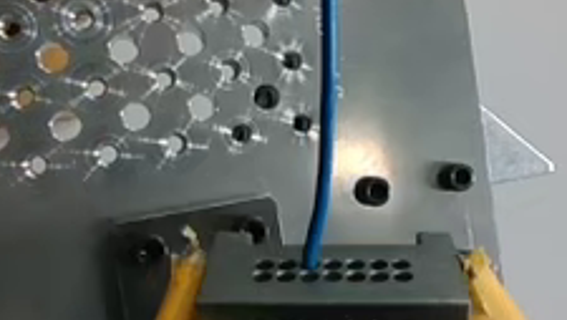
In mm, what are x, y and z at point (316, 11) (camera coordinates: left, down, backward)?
(-10, -47, -241)

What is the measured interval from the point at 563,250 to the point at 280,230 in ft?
0.381

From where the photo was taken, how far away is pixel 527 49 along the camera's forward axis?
272 mm

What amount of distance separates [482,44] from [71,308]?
6.44 inches

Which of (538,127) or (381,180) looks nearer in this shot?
(381,180)

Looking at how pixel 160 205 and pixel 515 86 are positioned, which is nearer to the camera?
pixel 160 205

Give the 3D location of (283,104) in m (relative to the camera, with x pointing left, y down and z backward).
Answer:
(0.000, -0.017, -0.239)

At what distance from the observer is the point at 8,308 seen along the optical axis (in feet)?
0.731

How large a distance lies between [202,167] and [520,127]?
0.119 meters

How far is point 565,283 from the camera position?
11.24 inches

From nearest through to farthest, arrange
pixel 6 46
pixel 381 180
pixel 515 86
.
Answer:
1. pixel 6 46
2. pixel 381 180
3. pixel 515 86

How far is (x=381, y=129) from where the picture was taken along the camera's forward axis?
246mm

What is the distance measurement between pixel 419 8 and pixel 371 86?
31 mm

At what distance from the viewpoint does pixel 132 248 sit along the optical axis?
22.5 centimetres

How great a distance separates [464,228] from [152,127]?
4.24 inches

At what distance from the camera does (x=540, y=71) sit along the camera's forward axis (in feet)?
0.898

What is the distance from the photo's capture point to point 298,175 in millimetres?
240

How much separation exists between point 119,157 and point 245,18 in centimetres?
5.7

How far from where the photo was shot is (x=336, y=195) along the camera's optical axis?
0.243 m

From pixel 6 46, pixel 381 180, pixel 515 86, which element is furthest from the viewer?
pixel 515 86

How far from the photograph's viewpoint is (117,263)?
22.5 cm

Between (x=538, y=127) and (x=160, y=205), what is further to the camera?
(x=538, y=127)

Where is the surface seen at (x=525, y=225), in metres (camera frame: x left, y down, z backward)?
(-0.090, 0.024, -0.278)
